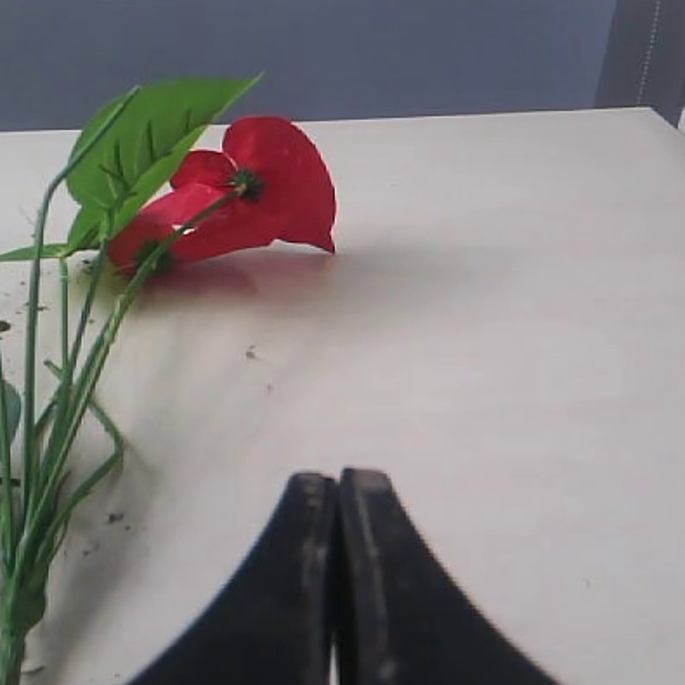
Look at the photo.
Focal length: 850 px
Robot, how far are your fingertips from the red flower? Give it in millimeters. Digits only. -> 371
